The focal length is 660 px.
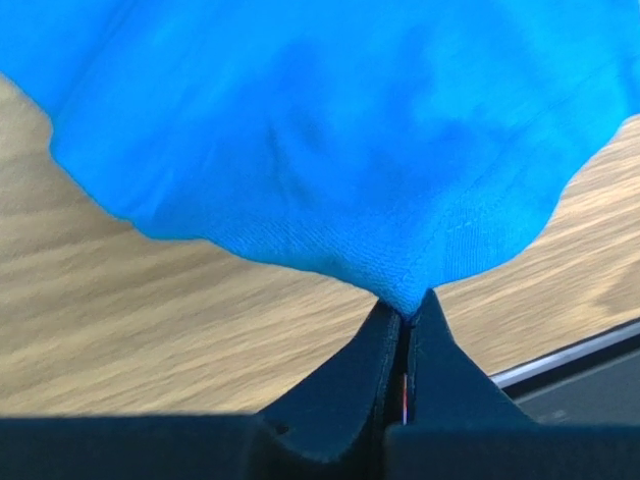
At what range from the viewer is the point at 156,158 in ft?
0.58

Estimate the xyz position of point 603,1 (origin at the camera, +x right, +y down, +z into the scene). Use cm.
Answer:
(8.9, -7.6, 19.5)

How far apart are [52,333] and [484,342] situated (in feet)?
0.46

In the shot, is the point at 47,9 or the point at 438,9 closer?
the point at 47,9

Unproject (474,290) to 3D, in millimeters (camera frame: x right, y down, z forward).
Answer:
(54, 18, 228)

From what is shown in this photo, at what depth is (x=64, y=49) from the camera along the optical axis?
0.537 feet

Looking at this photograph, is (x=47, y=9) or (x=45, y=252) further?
(x=45, y=252)

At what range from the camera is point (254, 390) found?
0.714 ft

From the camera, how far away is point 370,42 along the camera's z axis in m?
0.18

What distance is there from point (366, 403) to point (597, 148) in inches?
6.67

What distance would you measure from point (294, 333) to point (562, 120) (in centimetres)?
11.0

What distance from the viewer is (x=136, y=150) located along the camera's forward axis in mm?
173

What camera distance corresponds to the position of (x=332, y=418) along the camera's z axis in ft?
0.26

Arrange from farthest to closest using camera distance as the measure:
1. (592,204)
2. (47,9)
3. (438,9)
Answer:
(592,204)
(438,9)
(47,9)

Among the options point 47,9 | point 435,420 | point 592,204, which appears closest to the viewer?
point 435,420

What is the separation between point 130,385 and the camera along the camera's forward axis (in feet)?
0.67

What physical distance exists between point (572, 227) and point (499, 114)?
5.9 centimetres

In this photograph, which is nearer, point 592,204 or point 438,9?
point 438,9

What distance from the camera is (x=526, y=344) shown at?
0.805ft

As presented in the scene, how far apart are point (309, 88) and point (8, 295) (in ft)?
0.31

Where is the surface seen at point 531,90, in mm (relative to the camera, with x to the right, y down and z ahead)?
(66, -47, 199)

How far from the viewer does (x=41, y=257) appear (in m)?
0.18

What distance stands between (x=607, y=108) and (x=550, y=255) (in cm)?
5.6
